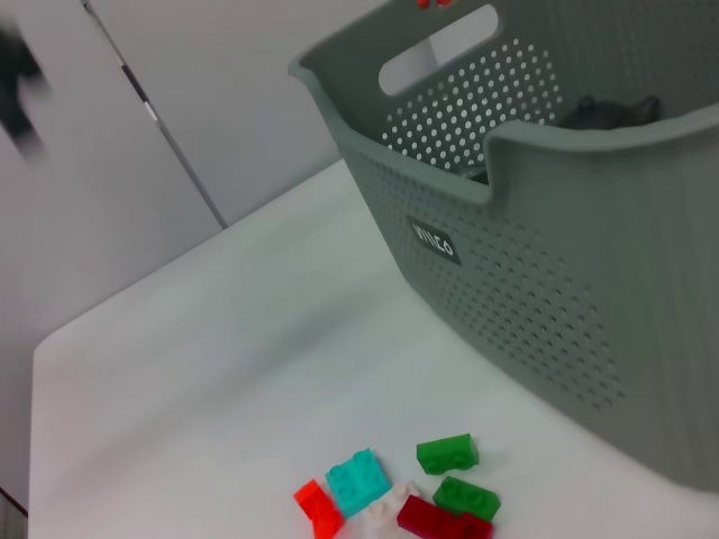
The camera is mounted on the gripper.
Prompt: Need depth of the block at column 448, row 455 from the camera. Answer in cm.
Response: 38 centimetres

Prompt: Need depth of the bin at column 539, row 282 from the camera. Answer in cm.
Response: 30 centimetres

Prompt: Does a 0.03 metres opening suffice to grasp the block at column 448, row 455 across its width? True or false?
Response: true

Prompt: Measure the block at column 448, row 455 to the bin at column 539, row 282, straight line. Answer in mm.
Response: 132 millimetres

